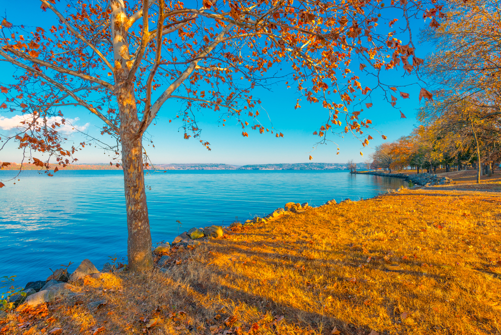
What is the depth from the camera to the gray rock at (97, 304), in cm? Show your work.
Edge pixels: (87, 306), (106, 303)
Real size across the view ≈ 34.6 cm
Size in pixels = sqrt((106 - 87)^2 + (306 - 303)^2) = 19 px
Focal length ≈ 210 px
Distance from the camera = focal length * real size / size in pixels = 210 * 34.6 / 19 = 382.4 cm
